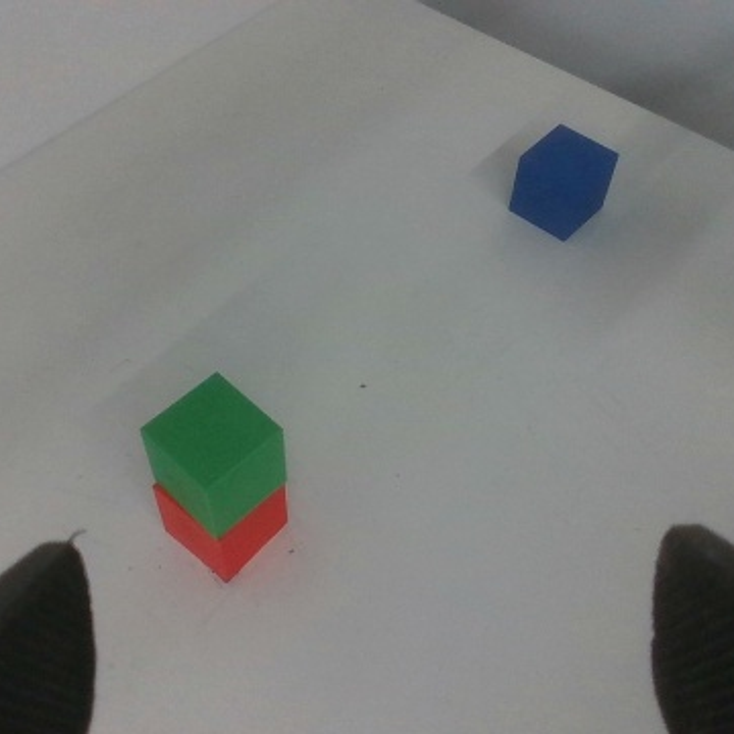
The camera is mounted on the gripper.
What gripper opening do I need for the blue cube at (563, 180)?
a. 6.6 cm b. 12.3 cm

a. 6.6 cm

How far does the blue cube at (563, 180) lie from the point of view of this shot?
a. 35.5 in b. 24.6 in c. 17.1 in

b. 24.6 in

